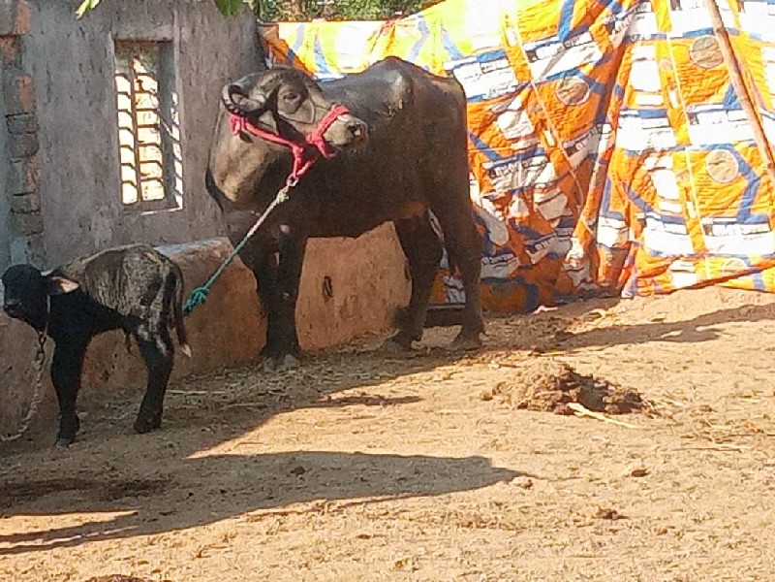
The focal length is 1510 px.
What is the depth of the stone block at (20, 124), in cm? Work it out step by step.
Opposite edges: (6, 123), (37, 122)
True size ≈ 22.2 cm
Size in pixels = √((37 − 6)² + (123 − 122)²) = 31 px
Depth = focal length × true size / size in pixels = 1510 × 22.2 / 31 = 1081.4 cm
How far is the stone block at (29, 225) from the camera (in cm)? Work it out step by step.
Opposite edges: (12, 224), (43, 224)
True size ≈ 21.8 cm
Size in pixels = 43 − 12 = 31 px
Depth = focal length × true size / size in pixels = 1510 × 21.8 / 31 = 1061.9 cm
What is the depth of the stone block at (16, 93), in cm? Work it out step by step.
Opposite edges: (16, 73), (16, 114)
True size ≈ 28.6 cm
Size in pixels = 114 − 73 = 41 px
Depth = focal length × true size / size in pixels = 1510 × 28.6 / 41 = 1053.3 cm
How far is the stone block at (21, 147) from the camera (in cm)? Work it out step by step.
Opposite edges: (7, 144), (38, 144)
True size ≈ 22.2 cm
Size in pixels = 38 − 7 = 31 px
Depth = focal length × true size / size in pixels = 1510 × 22.2 / 31 = 1081.4 cm
